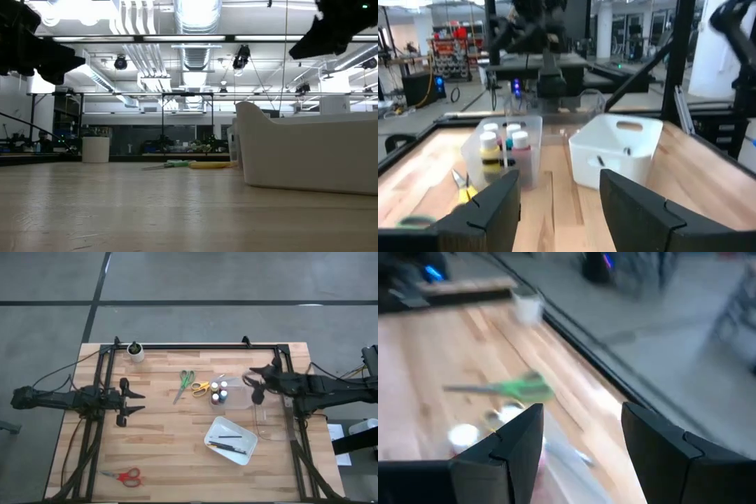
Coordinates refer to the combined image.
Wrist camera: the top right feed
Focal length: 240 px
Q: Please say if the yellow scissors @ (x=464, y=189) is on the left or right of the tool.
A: Left!
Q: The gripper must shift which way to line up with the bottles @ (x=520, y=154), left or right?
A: Easy: left.
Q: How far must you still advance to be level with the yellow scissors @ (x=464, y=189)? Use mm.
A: Still 287 mm.
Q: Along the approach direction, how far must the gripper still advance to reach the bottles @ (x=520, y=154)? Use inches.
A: 10.2 in ahead.
